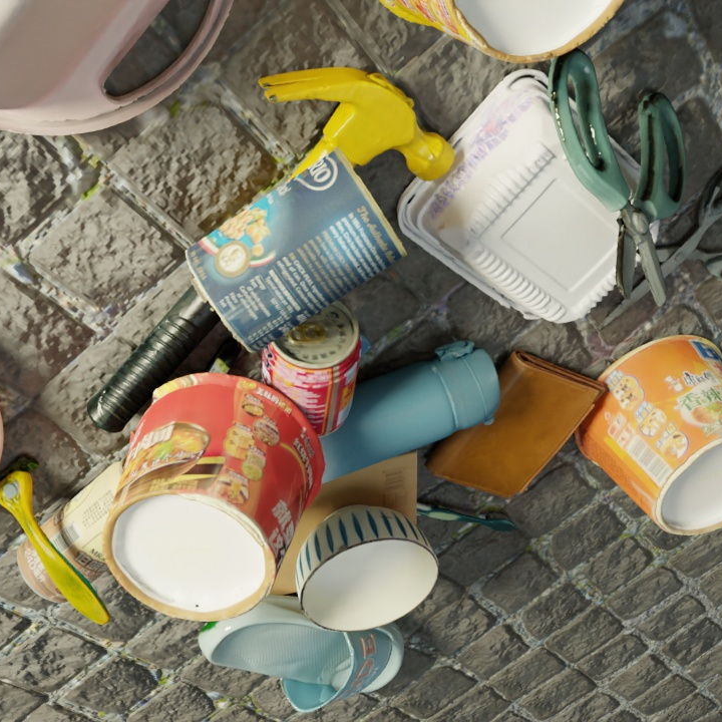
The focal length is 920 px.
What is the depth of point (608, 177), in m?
0.584
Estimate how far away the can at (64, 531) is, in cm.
69.3
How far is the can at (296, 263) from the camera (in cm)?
54.3
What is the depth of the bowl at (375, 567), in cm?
76.0
